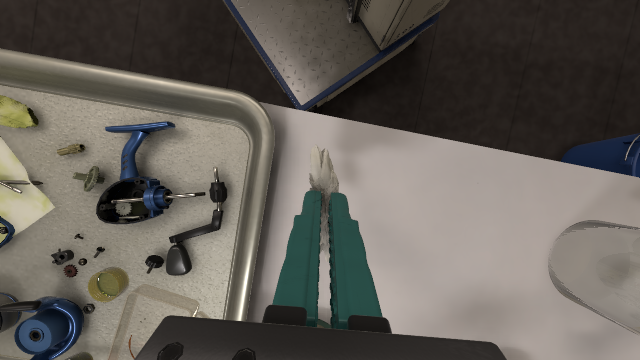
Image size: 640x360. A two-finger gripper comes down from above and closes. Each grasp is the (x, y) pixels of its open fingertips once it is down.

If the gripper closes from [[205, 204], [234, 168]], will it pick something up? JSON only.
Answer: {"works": false, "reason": "blocked"}

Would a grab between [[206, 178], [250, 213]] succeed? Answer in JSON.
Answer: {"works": false, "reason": "off_balance"}

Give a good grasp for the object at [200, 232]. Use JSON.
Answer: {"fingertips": [[192, 212], [215, 244]]}

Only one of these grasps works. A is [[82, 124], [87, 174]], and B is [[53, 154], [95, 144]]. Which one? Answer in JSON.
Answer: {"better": "B", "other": "blocked"}

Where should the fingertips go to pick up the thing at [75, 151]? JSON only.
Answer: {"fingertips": [[53, 150], [96, 150]]}

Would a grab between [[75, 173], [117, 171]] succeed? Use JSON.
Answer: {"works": true}

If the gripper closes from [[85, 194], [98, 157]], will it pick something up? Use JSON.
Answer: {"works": true}

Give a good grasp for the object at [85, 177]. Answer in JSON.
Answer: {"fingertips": [[79, 204], [118, 154]]}

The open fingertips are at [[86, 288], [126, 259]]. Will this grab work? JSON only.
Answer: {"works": true}

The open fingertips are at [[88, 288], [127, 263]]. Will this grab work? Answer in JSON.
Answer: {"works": true}

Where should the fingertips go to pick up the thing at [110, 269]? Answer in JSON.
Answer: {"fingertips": [[112, 307], [115, 256]]}

